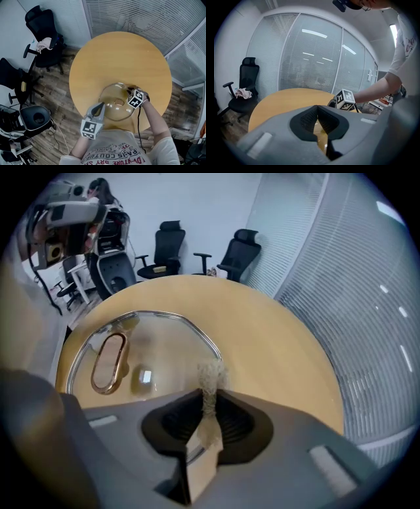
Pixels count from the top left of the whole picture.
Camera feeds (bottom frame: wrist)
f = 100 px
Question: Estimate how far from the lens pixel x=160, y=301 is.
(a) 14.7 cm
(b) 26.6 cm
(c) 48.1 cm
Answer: (b) 26.6 cm

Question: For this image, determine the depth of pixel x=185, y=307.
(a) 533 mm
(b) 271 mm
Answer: (b) 271 mm

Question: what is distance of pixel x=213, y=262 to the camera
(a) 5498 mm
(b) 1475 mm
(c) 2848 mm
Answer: (b) 1475 mm

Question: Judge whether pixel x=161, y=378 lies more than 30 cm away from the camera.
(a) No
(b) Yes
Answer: (a) No

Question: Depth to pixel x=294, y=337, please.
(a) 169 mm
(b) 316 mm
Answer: (b) 316 mm

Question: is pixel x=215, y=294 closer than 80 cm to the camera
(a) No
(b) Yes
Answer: (b) Yes

